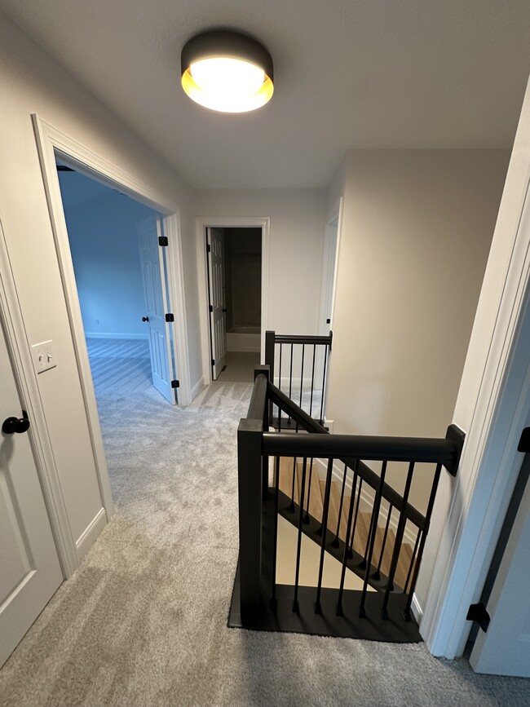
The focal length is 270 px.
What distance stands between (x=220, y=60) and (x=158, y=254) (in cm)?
198

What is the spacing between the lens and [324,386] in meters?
2.89

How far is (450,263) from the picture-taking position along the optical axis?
2.33 metres

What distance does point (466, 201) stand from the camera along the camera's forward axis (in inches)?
87.4

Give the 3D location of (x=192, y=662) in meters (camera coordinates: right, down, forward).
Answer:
(-0.27, 1.15, 1.00)

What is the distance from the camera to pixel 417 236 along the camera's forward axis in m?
2.29

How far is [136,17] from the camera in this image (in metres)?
1.02

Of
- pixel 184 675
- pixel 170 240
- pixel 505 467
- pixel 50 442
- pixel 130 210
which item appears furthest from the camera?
pixel 130 210

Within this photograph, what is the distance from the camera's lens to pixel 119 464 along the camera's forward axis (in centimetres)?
217

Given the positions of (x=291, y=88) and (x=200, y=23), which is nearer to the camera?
(x=200, y=23)

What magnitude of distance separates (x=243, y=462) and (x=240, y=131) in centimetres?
215

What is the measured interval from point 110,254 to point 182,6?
5.94 m

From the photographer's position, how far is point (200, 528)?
1611 millimetres

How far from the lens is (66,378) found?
1.31m

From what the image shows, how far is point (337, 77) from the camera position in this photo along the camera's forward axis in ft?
4.37

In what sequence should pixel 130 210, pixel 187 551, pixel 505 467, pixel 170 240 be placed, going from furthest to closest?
pixel 130 210, pixel 170 240, pixel 187 551, pixel 505 467

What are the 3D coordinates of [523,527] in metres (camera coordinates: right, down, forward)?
(0.78, 0.52, 0.81)

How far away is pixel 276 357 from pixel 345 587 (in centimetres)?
266

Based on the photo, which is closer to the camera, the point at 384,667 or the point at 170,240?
the point at 384,667

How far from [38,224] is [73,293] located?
32 cm

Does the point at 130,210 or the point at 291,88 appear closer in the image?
the point at 291,88

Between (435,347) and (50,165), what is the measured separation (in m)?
2.94

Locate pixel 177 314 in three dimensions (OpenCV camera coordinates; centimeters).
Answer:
(-95, -42, 290)
